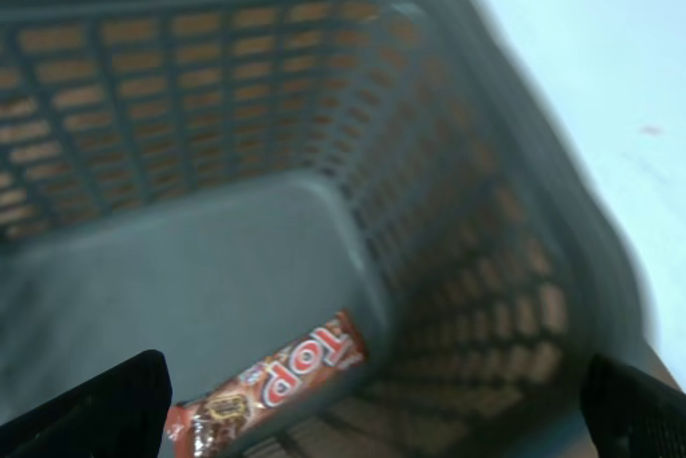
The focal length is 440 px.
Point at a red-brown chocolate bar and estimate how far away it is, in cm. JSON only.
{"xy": [210, 421], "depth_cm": 34.8}
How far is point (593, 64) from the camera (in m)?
0.49
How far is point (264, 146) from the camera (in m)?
0.39
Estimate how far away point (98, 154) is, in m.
0.31
